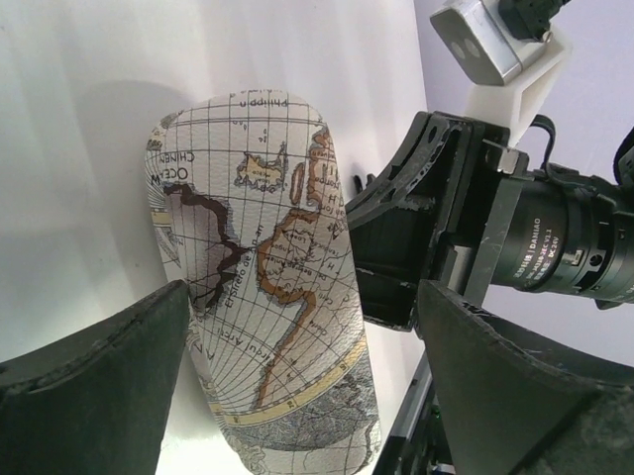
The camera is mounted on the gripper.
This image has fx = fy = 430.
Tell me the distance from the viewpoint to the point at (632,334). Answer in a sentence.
The depth of the point at (632,334) is 69.0 centimetres.
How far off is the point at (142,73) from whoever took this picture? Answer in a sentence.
The camera sees the point at (142,73) at a depth of 17.5 centimetres.
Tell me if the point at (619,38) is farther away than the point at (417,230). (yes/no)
yes
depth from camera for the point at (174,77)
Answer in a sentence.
The distance from the camera to the point at (174,77) is 19.2 centimetres.
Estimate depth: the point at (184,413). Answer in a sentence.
The point at (184,413) sits 18.3 centimetres from the camera.
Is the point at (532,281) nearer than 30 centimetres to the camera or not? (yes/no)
yes
